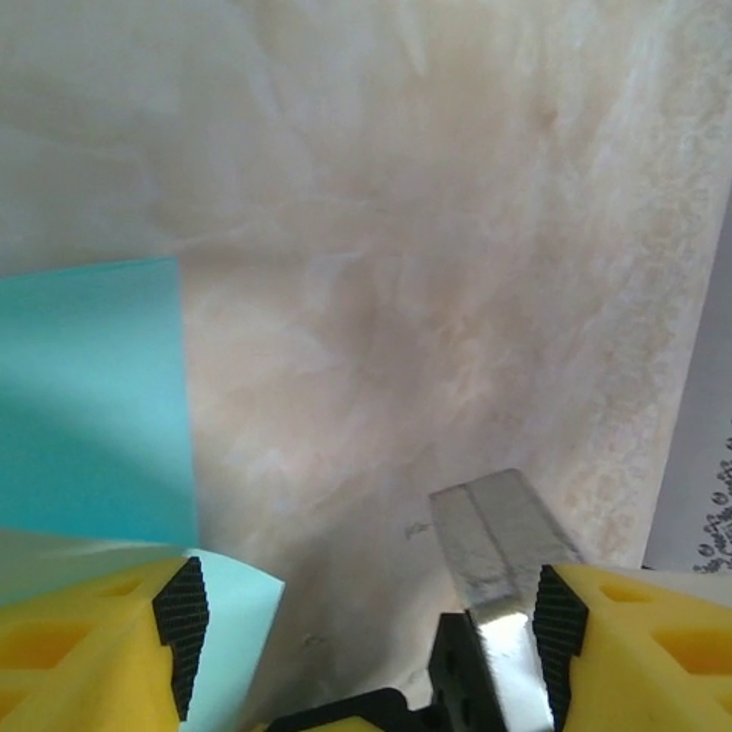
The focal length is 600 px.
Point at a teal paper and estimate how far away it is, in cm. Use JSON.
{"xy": [38, 392], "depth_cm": 9.8}
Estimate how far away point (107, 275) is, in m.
0.103
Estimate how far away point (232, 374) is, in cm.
12.9
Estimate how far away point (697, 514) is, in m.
0.625
